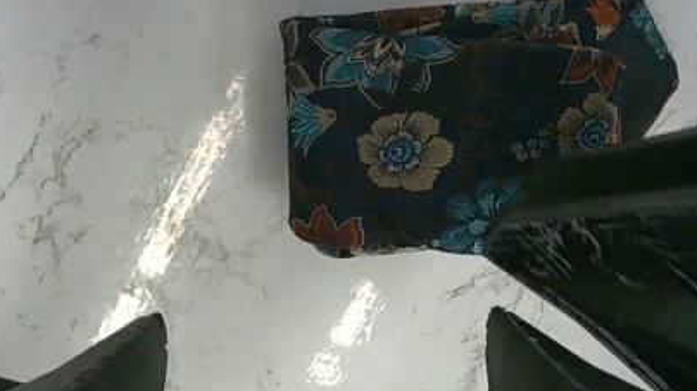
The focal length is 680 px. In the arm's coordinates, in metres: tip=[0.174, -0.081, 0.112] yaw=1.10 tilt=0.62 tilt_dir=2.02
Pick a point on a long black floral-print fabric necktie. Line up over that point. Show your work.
Long black floral-print fabric necktie: at (423, 105)
Where the gripper would land: (209, 194)
Offset right in the picture ≈ 0.051 m
Offset up in the picture ≈ 0.037 m
Picture right, in the arm's axes = (cos(yaw), sin(yaw)) = (cos(1.10), sin(1.10)) = (0.454, 0.891)
Picture up, in the arm's axes = (-sin(yaw), cos(yaw)) = (-0.891, 0.454)
Move = offset right × picture right + offset up × picture up = 0.051 × (0.454, 0.891) + 0.037 × (-0.891, 0.454) = (-0.010, 0.062) m
New position = tip + move = (0.174, -0.081) + (-0.010, 0.062) = (0.164, -0.019) m
Length of the move = √((-0.010)² + 0.062²) = 0.063 m
Already lined up (within 0.02 m)? 0.063 ≥ 0.02, so no
